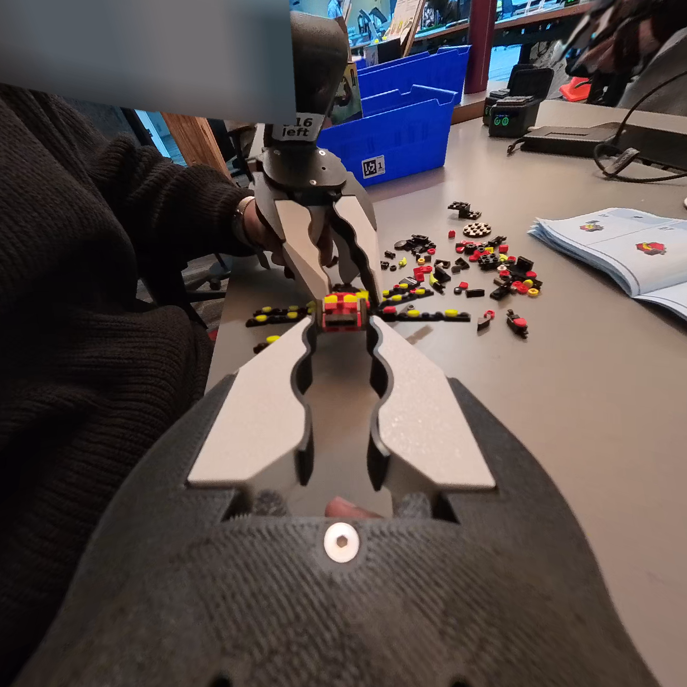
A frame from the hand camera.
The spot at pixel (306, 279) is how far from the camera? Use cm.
Maybe 21.0 centimeters.
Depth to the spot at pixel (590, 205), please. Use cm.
Estimated at 34.5 centimeters.
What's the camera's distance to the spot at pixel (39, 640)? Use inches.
The camera is 5.9 inches from the spot at pixel (39, 640).
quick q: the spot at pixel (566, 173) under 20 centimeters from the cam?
Nope.
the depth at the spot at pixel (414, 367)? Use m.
I'd say 0.098 meters.
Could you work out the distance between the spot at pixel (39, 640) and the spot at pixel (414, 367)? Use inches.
About 9.4 inches.
